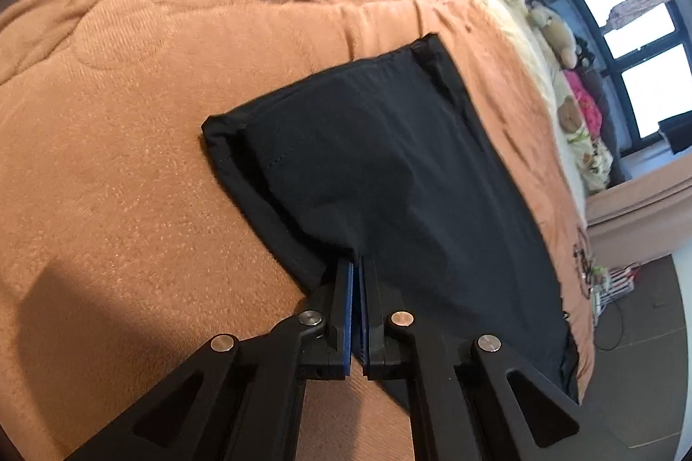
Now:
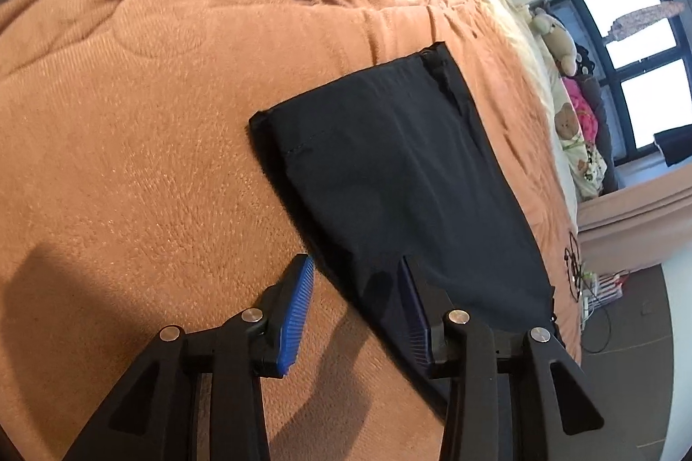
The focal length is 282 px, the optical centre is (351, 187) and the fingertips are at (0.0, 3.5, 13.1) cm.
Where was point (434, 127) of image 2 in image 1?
[423, 122]
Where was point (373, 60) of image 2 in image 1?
[350, 56]
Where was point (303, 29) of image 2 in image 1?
[269, 28]
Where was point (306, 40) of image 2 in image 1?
[272, 39]
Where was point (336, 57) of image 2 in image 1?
[305, 55]
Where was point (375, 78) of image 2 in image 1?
[356, 76]
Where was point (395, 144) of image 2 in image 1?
[381, 143]
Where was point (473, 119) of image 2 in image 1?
[470, 114]
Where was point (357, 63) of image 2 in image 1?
[330, 60]
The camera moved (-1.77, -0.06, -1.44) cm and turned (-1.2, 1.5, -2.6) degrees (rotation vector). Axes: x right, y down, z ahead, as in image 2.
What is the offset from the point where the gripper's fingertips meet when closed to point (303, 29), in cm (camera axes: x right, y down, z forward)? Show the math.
Same point in image 1: (269, 28)
Lens distortion: too large to triangulate
Estimated depth ≈ 14.9 cm
Right of the camera ≈ -2.9 cm
Down from the camera ≈ -9.5 cm
Offset = (right, down, depth) − fingertips = (-2.9, -9.5, 14.9) − (0.0, 3.5, 13.1) = (-2.9, -13.0, 1.8) cm
Between the fingers? no
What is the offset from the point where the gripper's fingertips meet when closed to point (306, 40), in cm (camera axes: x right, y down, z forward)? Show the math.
Same point in image 1: (272, 39)
Lens distortion: too large to triangulate
Estimated depth ≈ 14.8 cm
Right of the camera ≈ -2.6 cm
Down from the camera ≈ -8.6 cm
Offset = (right, down, depth) − fingertips = (-2.6, -8.6, 14.8) − (0.0, 3.5, 13.1) = (-2.6, -12.1, 1.7) cm
Between the fingers? no
